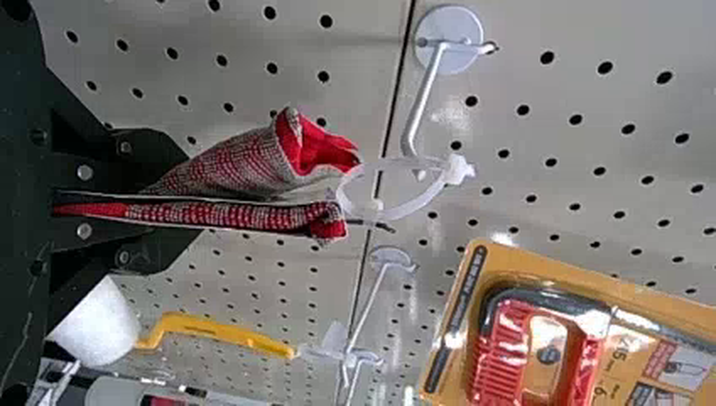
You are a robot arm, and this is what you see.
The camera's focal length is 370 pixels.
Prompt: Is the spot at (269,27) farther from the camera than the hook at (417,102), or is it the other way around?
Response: The spot at (269,27) is the more distant one.

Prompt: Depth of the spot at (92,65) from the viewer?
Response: Estimated at 21.5 centimetres.

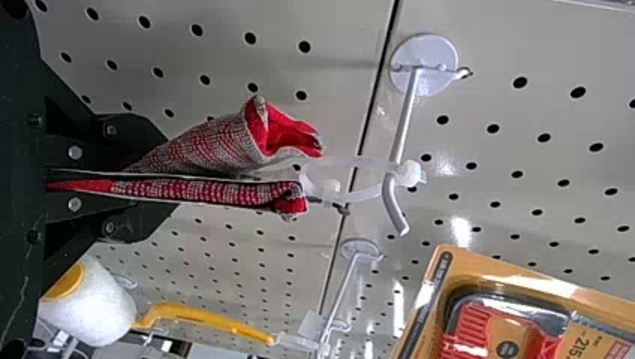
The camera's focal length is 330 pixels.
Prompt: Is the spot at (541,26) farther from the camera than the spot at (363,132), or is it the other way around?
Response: The spot at (363,132) is the more distant one.

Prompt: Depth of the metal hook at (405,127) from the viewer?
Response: Estimated at 12.9 centimetres.

